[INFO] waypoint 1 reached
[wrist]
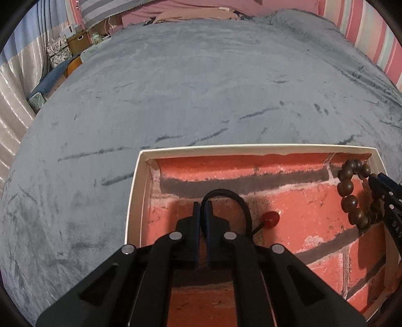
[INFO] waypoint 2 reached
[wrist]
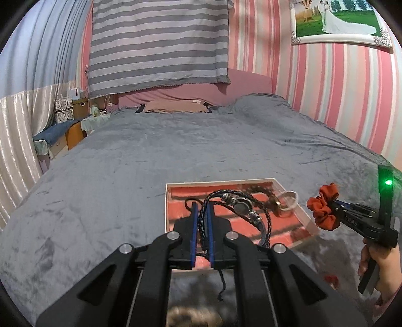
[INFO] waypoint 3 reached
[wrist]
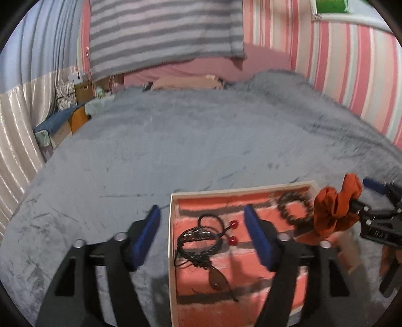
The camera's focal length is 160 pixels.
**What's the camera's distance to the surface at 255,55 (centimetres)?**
Maybe 137.2 centimetres.

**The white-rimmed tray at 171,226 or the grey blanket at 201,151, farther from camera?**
The grey blanket is further away.

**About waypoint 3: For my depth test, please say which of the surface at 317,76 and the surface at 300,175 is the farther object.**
The surface at 317,76 is more distant.

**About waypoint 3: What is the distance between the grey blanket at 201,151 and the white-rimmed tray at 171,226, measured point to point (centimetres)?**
26.7 centimetres or so.

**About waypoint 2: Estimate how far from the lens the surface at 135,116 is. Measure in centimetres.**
Somewhere near 118.3 centimetres.

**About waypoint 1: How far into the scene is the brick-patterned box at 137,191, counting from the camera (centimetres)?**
I'd say 11.3 centimetres.

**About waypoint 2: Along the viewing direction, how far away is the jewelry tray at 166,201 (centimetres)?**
34.4 centimetres, roughly.

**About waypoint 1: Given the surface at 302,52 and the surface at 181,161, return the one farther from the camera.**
My answer is the surface at 302,52.

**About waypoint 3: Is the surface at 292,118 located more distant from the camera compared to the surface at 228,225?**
Yes.

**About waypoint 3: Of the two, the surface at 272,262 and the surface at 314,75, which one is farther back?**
The surface at 314,75, by depth.

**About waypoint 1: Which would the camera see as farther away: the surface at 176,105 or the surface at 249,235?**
The surface at 176,105, I'd say.

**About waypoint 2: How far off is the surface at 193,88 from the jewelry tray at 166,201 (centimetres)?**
About 165.6 centimetres apart.

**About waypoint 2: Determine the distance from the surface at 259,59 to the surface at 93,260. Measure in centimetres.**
They're about 246.3 centimetres apart.

